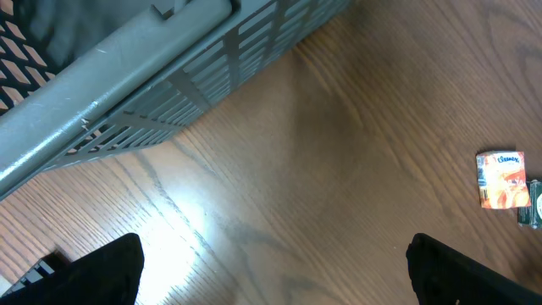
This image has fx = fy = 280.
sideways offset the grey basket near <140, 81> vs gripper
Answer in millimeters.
left 55
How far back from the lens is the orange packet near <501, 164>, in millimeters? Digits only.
355
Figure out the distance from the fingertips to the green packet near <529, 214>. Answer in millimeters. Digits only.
447
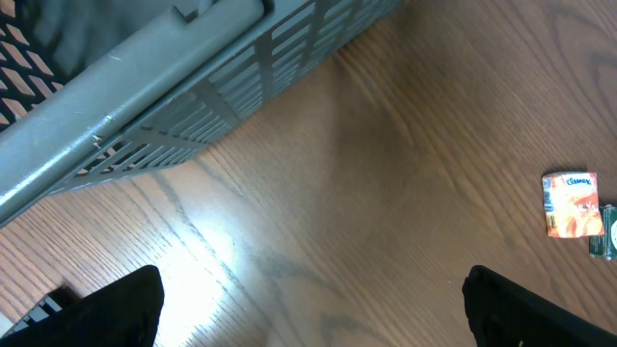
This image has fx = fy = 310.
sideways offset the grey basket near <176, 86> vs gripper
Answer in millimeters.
left 53
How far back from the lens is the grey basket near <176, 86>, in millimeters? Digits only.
125
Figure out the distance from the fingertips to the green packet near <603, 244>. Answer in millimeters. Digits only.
448
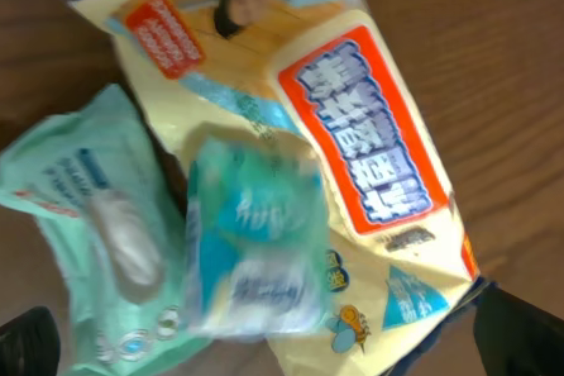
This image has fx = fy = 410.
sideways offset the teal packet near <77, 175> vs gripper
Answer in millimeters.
left 68
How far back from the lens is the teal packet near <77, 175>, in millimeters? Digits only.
155
